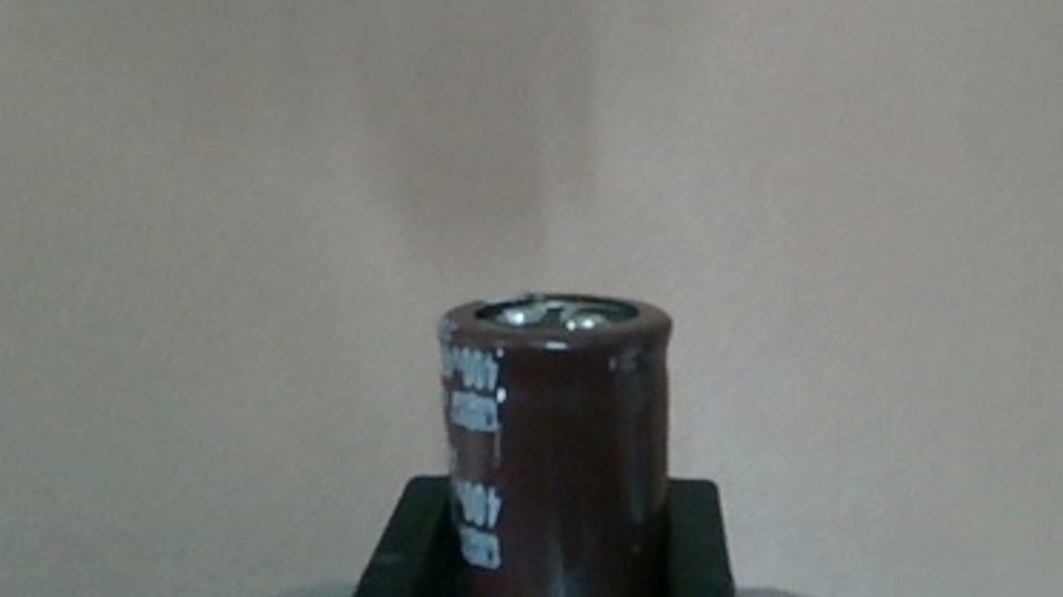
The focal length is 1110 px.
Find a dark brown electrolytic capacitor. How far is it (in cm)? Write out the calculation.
Location: (558, 535)
Endpoints: (461, 565), (667, 565)
Apparent span = 667 - 461 = 206 px
Physical span: about 2.5 cm
Distance from the camera = focal length * physical span / apparent span = 1110 * 2.5 / 206 = 13.5 cm
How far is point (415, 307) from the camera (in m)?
0.237
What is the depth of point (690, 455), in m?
0.248
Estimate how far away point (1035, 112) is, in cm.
24.1
